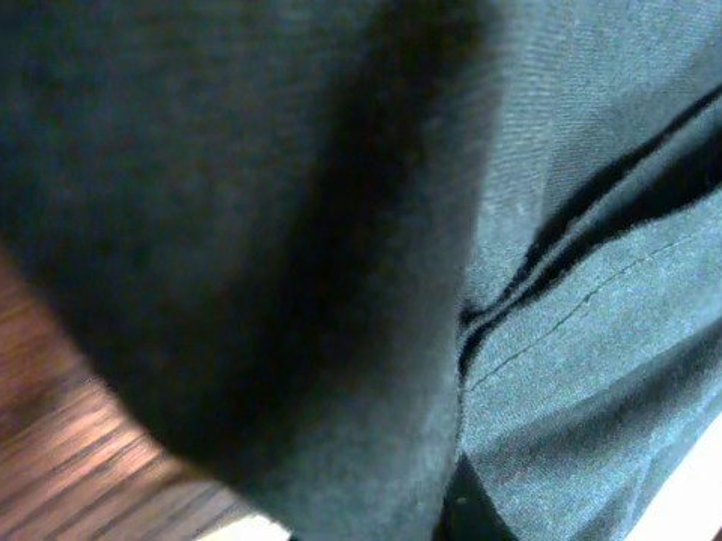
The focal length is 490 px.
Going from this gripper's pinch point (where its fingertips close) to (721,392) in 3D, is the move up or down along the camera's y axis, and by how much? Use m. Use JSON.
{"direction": "down", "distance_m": 0.022}

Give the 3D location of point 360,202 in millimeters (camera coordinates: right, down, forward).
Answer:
(0, -10, 74)

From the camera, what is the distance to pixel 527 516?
0.128m

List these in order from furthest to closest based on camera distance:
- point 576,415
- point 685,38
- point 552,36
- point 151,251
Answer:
point 576,415 > point 685,38 > point 552,36 > point 151,251

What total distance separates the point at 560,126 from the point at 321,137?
54 mm

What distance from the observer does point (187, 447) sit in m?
0.075

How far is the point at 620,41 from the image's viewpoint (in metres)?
0.097

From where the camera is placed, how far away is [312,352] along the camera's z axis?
75 mm

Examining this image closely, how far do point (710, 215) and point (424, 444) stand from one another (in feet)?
0.395

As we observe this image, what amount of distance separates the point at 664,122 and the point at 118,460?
0.135 metres

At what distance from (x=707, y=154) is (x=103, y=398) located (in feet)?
0.506

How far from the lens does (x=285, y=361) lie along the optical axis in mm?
75

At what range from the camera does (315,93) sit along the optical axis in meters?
0.067

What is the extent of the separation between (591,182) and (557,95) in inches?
1.04

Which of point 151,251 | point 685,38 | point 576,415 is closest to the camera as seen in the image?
point 151,251

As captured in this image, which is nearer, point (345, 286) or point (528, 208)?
point (345, 286)

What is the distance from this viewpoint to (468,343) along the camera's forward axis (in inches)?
3.99

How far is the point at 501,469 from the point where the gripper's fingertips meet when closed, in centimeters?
4.2

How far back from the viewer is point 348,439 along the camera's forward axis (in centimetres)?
7.6

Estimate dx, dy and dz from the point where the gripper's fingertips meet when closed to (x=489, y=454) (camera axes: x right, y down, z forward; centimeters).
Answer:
(2.3, 1.1, 2.2)

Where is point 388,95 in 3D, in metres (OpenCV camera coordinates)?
(0.004, -0.026, 0.072)

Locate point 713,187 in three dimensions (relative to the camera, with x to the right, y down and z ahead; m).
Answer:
(0.106, -0.025, 0.136)

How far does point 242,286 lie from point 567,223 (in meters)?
0.074

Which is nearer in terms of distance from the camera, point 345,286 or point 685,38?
point 345,286

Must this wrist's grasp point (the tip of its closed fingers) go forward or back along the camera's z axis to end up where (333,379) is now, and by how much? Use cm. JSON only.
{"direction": "back", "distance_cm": 2.0}

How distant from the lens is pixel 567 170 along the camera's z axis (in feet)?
0.338
